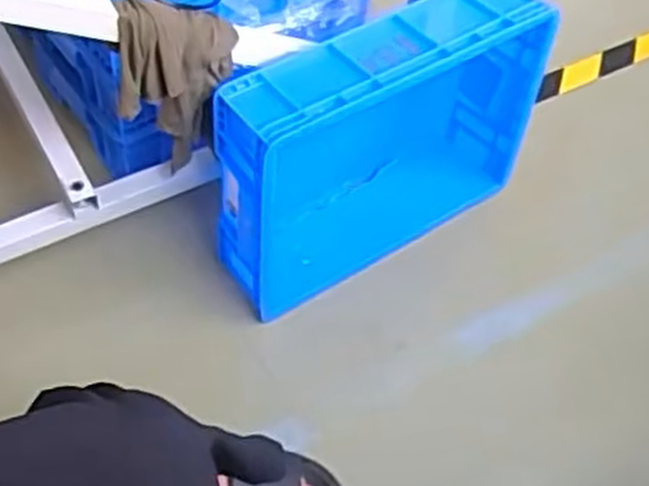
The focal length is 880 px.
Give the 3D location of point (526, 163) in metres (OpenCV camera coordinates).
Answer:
(0.272, -0.113, 1.248)

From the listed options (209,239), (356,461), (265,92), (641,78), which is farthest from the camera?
(641,78)

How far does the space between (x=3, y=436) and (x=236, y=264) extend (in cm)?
60.1

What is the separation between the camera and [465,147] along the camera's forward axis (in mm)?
1262

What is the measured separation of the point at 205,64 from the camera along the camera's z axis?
88.1 cm

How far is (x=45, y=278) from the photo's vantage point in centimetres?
105.2

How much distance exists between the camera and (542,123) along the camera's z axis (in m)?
1.314

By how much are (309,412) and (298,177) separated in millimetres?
290

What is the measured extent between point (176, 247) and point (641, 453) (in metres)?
0.586

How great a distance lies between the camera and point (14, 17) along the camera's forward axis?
71.3cm

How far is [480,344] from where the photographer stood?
1.069 metres

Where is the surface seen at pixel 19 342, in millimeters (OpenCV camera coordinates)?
(-356, 116, 996)

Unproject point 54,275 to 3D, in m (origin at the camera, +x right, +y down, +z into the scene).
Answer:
(-0.335, 0.040, 1.057)

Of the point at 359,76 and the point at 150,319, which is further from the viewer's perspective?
the point at 150,319

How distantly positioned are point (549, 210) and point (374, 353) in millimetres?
342

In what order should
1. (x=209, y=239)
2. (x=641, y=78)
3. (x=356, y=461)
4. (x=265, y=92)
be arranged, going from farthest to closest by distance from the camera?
(x=641, y=78) > (x=209, y=239) > (x=356, y=461) > (x=265, y=92)

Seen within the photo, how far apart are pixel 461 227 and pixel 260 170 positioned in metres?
0.385

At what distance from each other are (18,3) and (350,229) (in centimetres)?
58.0

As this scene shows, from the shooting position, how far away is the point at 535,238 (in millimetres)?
1179

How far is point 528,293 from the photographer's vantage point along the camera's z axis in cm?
112.8

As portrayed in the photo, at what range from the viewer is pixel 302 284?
1091 mm

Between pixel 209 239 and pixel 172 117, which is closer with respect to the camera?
pixel 172 117
